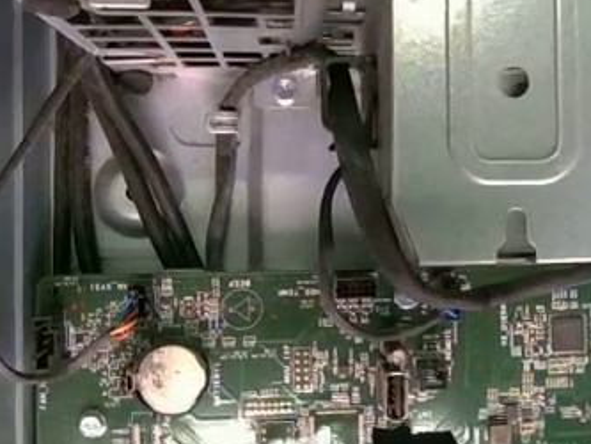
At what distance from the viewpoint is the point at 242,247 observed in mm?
231

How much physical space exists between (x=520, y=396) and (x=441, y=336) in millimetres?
32

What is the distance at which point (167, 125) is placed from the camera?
232mm

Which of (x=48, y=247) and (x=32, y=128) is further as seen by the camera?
(x=48, y=247)

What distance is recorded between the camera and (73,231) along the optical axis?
22.9cm

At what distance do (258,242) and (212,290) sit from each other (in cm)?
2.4

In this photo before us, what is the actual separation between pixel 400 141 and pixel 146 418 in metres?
0.129

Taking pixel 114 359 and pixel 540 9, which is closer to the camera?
pixel 540 9

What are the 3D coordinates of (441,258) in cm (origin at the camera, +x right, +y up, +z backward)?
(2.8, -0.7, -13.4)

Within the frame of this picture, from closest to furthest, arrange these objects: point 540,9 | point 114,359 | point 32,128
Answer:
1. point 540,9
2. point 32,128
3. point 114,359

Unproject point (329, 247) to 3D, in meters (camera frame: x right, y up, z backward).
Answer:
(0.011, -0.008, -0.216)

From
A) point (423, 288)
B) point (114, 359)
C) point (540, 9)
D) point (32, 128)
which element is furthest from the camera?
point (114, 359)

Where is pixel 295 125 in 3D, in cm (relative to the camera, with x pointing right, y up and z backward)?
(0.0, 3.2, -22.8)

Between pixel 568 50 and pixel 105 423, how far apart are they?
16.7 centimetres

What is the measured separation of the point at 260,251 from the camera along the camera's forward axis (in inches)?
9.06

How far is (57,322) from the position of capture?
0.215m

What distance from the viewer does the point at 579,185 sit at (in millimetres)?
134

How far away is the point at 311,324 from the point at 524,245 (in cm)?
9.5

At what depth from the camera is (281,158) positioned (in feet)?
0.750

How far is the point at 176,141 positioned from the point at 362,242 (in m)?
0.069

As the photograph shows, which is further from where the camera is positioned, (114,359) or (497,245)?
(114,359)

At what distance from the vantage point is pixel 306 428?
0.716ft

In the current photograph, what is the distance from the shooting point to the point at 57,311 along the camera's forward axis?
215mm
